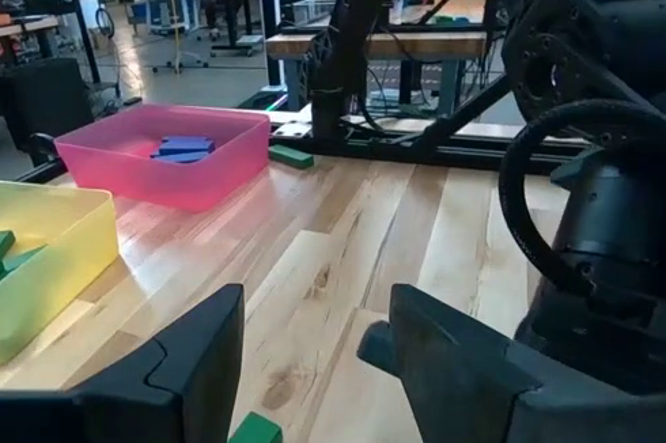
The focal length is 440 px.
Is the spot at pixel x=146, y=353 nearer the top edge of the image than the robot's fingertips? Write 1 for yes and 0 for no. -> 0
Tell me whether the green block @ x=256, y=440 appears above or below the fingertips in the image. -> below
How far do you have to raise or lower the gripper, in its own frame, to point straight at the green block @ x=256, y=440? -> 151 mm down
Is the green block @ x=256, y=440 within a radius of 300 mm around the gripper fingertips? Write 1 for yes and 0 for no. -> 1
